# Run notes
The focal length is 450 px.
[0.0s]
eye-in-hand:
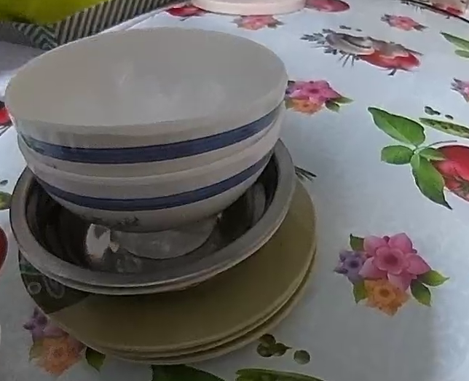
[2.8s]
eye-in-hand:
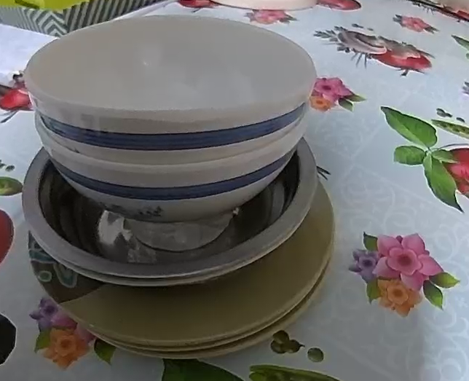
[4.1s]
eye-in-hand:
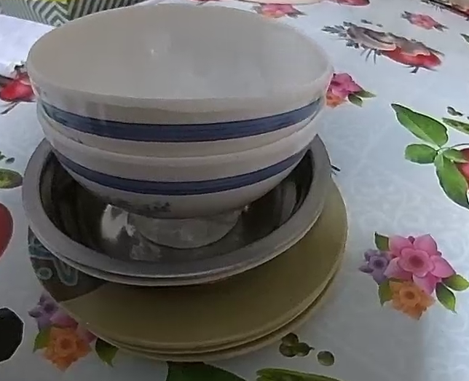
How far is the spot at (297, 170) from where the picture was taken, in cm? 19.4 cm
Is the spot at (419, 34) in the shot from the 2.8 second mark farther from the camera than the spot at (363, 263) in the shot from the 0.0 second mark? yes
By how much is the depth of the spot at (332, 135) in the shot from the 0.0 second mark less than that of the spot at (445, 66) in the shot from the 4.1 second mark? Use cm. 8.1 cm
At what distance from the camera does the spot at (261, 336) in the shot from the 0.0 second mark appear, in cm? 20.3 cm
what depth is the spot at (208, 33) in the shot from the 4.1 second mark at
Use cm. 19.3 cm
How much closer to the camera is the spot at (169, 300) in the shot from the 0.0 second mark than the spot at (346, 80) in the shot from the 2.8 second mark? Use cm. 19.5 cm
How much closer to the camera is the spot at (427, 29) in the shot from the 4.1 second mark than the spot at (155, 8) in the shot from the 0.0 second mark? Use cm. 8.2 cm
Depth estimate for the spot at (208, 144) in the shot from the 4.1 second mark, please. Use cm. 12.9 cm
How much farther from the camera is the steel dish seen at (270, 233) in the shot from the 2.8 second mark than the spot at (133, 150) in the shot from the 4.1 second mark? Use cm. 3.4 cm
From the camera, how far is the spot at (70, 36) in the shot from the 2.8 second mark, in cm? 18.5 cm
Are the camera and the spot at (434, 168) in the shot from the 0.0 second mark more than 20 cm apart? yes
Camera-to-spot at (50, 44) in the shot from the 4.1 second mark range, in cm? 16.3 cm
